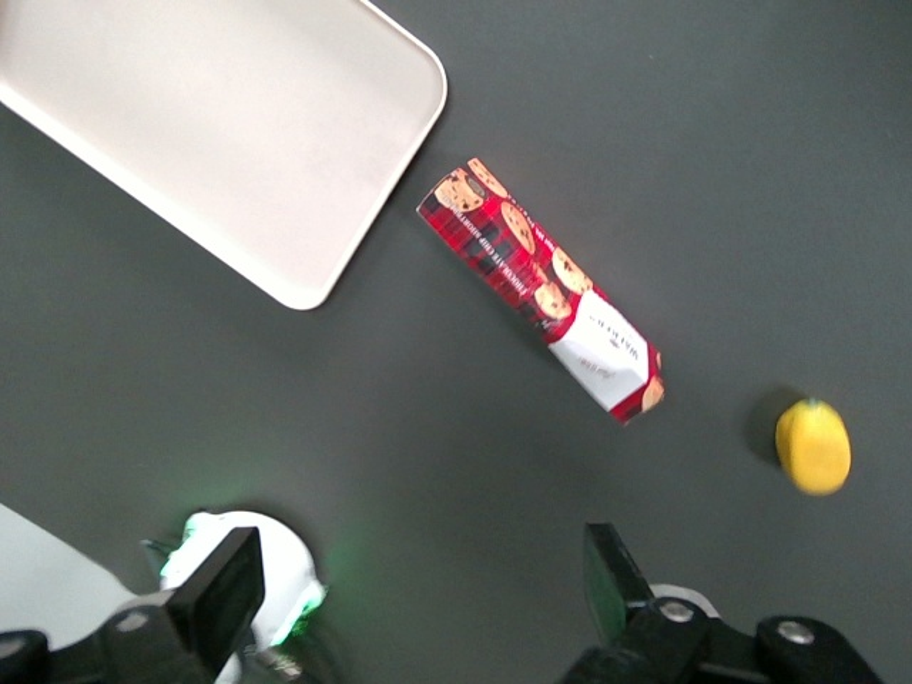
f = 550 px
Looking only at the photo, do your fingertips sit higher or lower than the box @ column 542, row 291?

Lower

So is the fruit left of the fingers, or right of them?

Right

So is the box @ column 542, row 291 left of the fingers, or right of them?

Right

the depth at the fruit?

0.459 m

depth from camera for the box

0.417 m

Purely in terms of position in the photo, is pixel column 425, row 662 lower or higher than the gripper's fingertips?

Lower

